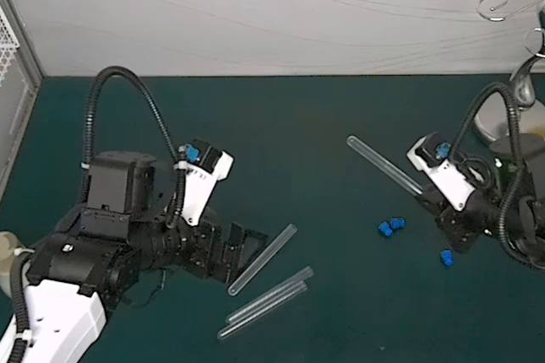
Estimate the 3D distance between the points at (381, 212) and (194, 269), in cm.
27.1
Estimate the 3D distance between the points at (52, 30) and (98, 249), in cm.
74.8
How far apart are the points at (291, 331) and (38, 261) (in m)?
0.46
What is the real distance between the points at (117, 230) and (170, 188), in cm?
7.9
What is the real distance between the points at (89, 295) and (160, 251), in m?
0.13
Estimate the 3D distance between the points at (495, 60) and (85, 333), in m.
0.96
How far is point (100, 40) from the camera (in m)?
1.20
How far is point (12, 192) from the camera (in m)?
1.07
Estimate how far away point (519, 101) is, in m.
1.10
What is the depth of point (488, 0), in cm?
95.8
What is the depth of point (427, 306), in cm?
90.4
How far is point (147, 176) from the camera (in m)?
0.63
